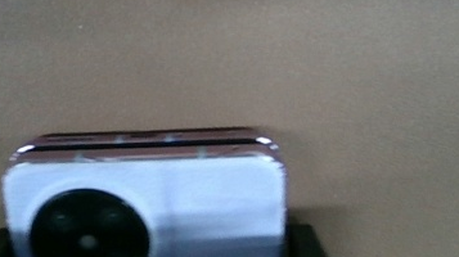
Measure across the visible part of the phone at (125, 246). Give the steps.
Physical size ~ 7.2 cm
Edge pixels: (13, 246), (282, 246)
Size in pixels = 282 - 13 = 269 px
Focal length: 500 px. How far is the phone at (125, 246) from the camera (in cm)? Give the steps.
Depth = focal length * physical size / size in pixels = 500 * 7.2 / 269 = 13.4 cm
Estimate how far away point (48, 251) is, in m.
0.13
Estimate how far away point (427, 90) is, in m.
0.14
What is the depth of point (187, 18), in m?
0.13
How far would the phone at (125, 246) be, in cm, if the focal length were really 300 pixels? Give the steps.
Depth = focal length * physical size / size in pixels = 300 * 7.2 / 269 = 8.0 cm
